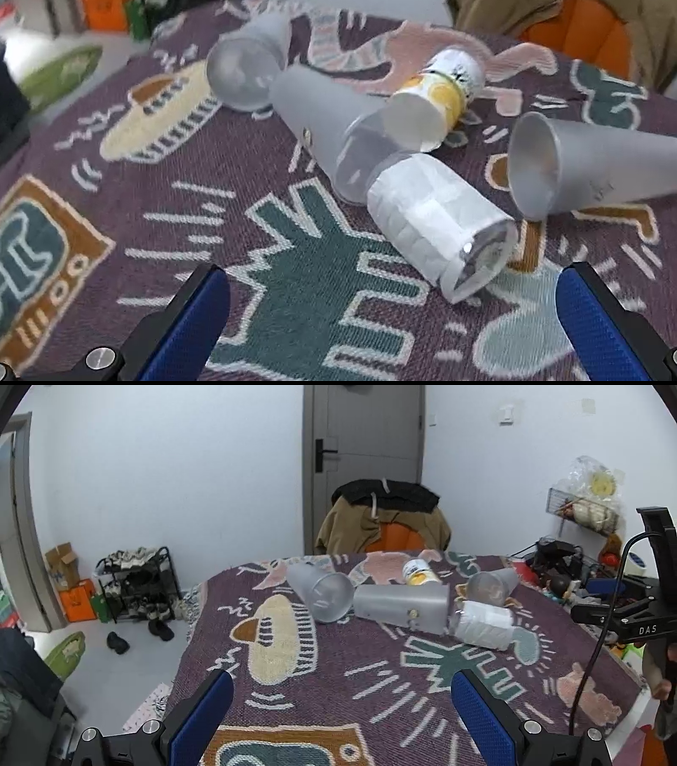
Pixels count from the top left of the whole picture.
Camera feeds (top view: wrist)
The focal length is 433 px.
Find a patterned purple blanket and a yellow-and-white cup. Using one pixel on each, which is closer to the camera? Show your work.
Patterned purple blanket: pixel (279, 368), depth ≈ 24.2 cm
Yellow-and-white cup: pixel (442, 98), depth ≈ 38.0 cm
Compare the depths: 24.2 < 38.0
Closer: patterned purple blanket
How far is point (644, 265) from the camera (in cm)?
31.0
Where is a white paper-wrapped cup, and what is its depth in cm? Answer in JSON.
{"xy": [442, 220], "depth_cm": 26.7}
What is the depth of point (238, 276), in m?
0.293
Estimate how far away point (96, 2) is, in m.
2.120
